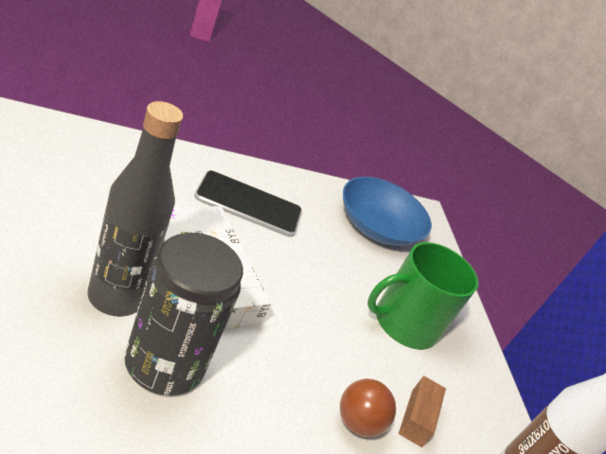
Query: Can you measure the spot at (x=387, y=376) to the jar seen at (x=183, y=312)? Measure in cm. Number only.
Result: 29.3
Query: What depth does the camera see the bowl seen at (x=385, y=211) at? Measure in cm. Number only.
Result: 97.7
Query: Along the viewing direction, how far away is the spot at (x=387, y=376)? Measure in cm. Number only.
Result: 73.3
